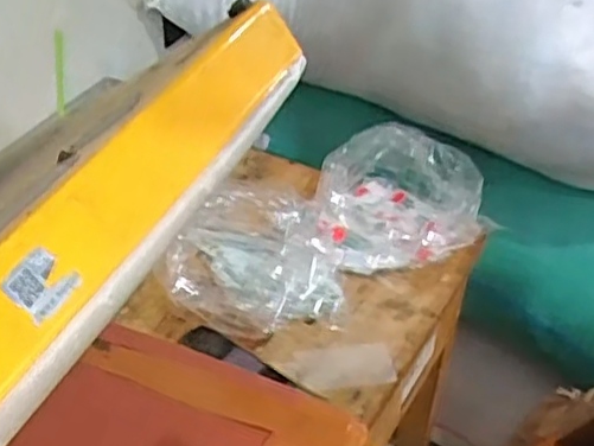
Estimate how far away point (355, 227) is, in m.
0.807
